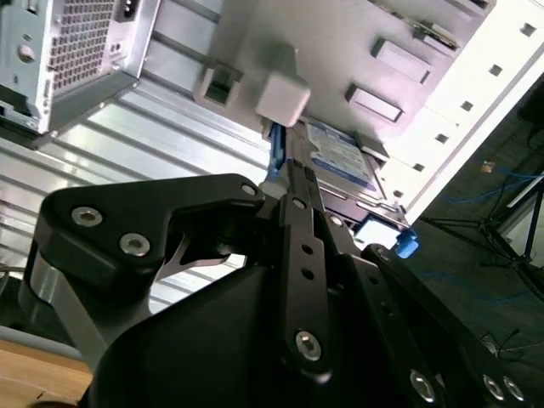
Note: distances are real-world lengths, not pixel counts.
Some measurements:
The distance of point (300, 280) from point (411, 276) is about 0.053 meters.
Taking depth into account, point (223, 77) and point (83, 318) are 0.291 meters apart.
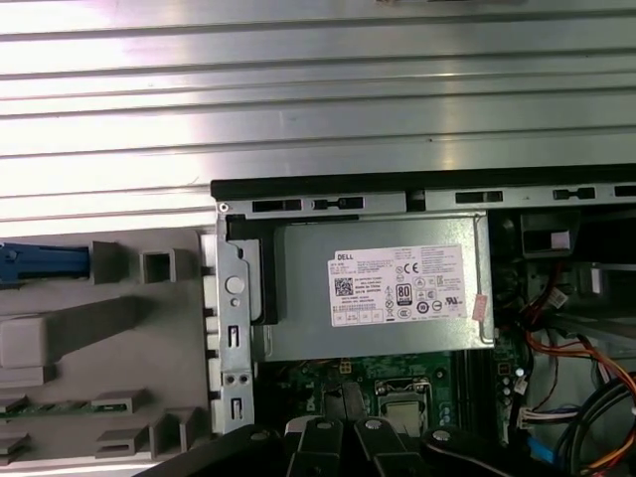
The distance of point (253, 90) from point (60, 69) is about 0.191 meters.
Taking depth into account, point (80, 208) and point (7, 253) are 0.142 meters apart.
